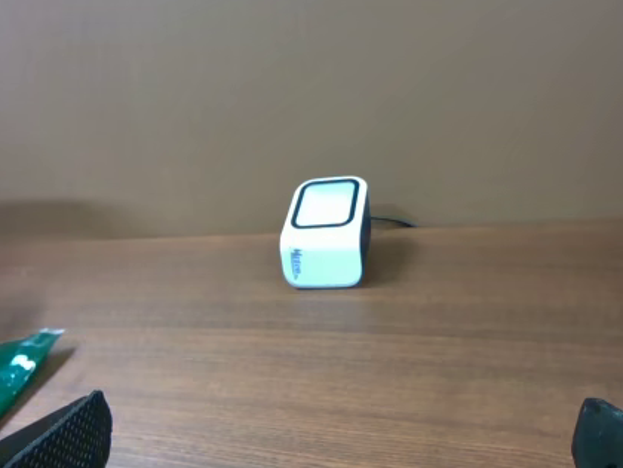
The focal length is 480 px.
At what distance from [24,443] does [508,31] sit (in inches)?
22.22

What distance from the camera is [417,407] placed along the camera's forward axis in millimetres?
345

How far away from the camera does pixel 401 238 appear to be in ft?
2.004

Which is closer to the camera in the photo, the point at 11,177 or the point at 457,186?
the point at 457,186

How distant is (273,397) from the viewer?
1.264 ft

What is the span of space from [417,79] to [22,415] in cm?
52.1

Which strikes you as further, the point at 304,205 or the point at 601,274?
the point at 304,205

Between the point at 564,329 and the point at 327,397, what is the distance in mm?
209

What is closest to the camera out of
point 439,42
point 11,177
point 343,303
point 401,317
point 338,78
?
point 401,317

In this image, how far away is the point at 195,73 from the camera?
25.34 inches

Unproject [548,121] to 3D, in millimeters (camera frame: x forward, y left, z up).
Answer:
(535, -271, 129)

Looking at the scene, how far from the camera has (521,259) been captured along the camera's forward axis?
1.672 ft

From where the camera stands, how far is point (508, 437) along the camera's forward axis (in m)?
0.305

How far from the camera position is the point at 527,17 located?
1.634ft

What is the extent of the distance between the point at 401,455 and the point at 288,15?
0.491 meters

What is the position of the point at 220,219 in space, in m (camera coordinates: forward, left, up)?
(0.730, 0.134, 0.022)

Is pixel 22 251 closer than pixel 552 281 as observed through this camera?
No

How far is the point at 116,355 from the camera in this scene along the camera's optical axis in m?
0.485

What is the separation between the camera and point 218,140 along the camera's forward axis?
0.675m

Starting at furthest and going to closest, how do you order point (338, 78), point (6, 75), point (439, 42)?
point (6, 75) > point (338, 78) > point (439, 42)

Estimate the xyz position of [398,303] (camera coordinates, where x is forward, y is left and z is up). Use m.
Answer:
(0.478, -0.088, -0.070)

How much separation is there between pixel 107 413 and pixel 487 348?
35.4 cm

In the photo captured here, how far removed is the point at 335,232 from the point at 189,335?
0.602ft
